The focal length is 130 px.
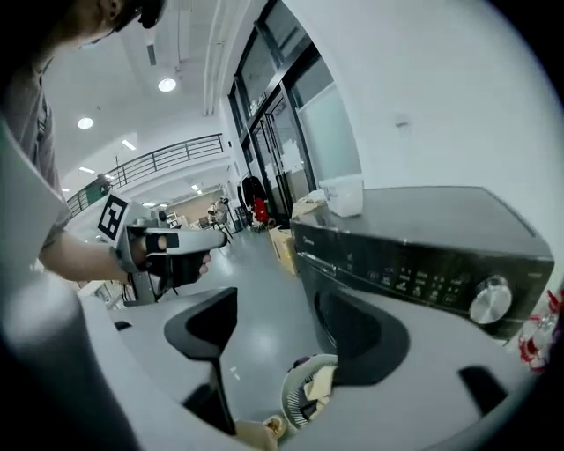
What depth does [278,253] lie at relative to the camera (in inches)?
66.86

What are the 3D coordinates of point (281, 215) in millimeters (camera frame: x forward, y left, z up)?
(3252, -12, 178)

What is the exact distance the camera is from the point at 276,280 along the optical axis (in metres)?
1.459

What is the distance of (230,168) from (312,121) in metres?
4.024

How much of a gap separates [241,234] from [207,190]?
292.0cm

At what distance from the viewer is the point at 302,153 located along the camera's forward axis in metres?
1.796

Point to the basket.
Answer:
(295, 397)

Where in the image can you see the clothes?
[322,384]

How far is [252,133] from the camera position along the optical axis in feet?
9.562

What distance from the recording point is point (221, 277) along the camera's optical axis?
1823mm

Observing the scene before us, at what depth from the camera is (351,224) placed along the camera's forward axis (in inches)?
7.65

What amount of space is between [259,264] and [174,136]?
17.866 feet

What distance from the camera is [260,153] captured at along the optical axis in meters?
3.065

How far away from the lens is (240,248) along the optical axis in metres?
2.734

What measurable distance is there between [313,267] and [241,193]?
334.5 cm

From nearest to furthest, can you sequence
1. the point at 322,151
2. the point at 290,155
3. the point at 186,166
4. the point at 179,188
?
the point at 322,151 < the point at 290,155 < the point at 186,166 < the point at 179,188

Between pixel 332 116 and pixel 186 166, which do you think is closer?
pixel 332 116

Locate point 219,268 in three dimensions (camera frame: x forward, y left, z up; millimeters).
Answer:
(2103, 1055, -789)

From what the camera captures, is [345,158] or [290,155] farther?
[290,155]
